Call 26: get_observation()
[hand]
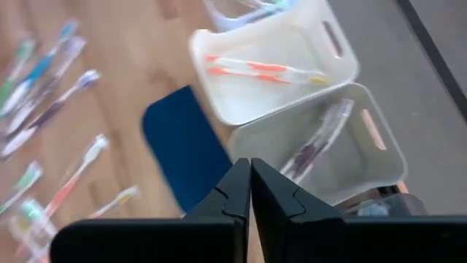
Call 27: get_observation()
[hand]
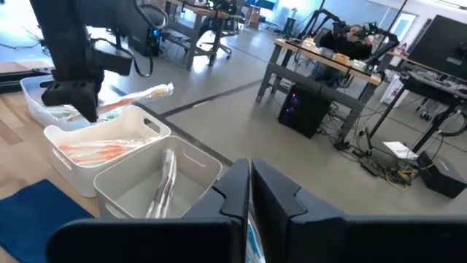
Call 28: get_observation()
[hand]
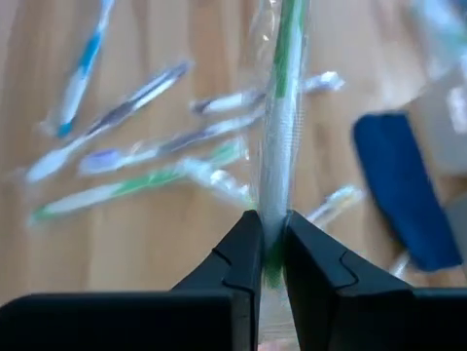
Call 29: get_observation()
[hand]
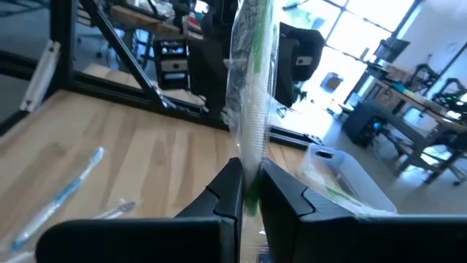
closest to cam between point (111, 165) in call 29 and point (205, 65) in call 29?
Point (205, 65) in call 29.

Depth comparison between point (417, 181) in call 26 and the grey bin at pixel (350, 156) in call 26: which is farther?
Point (417, 181) in call 26.

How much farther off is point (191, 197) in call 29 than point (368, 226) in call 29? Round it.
Approx. 15 inches.

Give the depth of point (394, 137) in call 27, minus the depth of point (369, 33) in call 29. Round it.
-26 inches.

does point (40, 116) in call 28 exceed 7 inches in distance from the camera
Yes.

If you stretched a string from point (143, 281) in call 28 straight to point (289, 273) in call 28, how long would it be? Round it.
Approx. 8 inches.

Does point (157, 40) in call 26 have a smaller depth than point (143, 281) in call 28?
No.

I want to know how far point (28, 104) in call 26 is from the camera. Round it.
Approx. 14 inches.

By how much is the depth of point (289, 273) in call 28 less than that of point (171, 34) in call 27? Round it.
139 inches.

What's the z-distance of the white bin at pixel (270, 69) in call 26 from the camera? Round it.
Approx. 14 inches.

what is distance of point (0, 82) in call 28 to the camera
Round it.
Approx. 11 inches.

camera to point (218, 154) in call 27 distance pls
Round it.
Approx. 80 inches.

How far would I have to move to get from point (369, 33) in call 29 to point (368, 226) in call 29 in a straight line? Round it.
Approx. 191 inches.

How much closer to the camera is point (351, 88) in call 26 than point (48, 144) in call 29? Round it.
4 inches.

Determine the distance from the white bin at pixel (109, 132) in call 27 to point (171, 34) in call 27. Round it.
Approx. 137 inches.

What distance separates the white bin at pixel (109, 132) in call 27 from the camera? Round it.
Approx. 21 inches.

